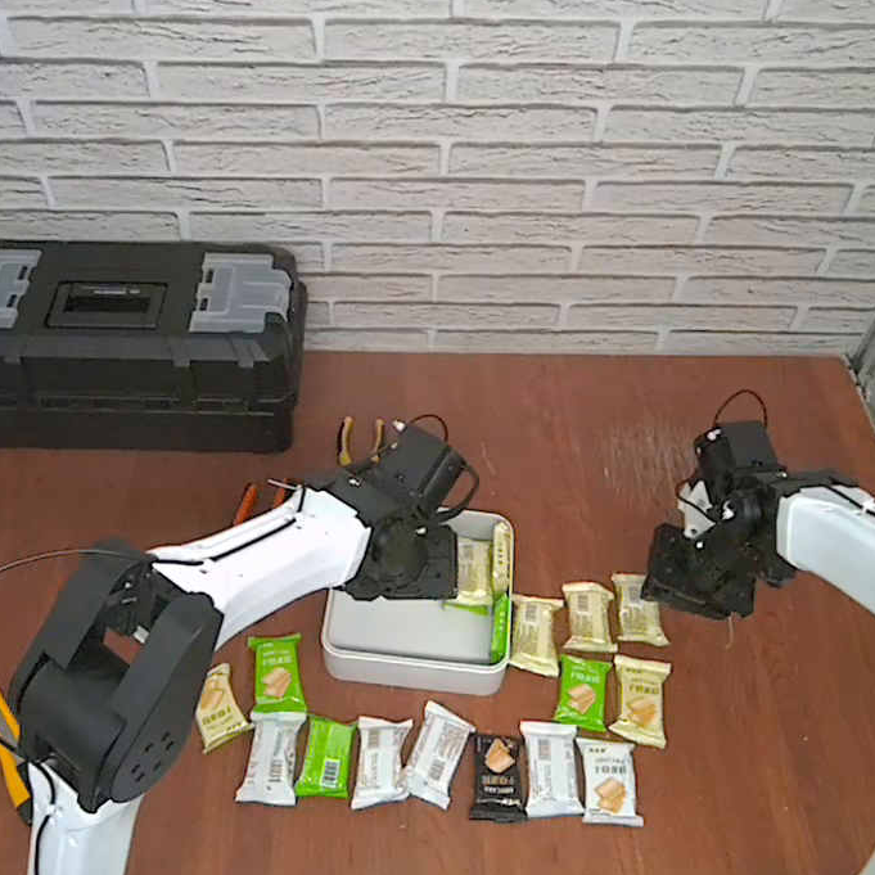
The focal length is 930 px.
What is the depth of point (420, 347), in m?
1.257
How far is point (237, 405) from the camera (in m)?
1.030
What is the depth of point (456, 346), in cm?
126.1
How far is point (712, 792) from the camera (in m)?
0.877
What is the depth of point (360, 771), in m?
0.875
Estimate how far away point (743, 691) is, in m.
0.941
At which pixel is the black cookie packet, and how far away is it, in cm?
(497, 758), 87.6 cm
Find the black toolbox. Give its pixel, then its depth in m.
(141, 347), 0.997 m
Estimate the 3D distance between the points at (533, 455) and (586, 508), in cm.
9.7
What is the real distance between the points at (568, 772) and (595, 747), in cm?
3.9
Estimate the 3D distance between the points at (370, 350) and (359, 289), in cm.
10.0
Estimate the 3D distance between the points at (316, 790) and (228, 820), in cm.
8.5
